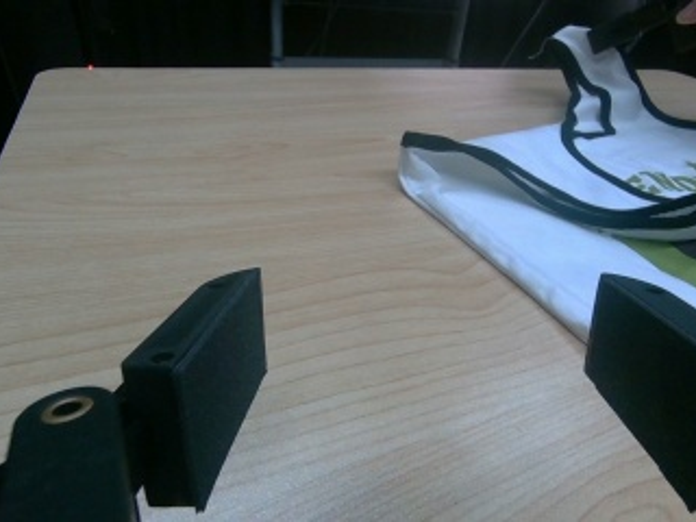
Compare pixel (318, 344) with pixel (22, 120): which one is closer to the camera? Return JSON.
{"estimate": "pixel (318, 344)"}
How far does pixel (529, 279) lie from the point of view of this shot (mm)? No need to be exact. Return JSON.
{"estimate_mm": 210}
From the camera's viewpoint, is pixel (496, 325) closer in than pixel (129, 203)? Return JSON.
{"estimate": true}
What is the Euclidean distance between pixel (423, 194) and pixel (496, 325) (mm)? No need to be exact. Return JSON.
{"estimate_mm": 105}
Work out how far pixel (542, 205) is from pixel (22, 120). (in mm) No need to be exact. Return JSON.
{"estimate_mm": 340}
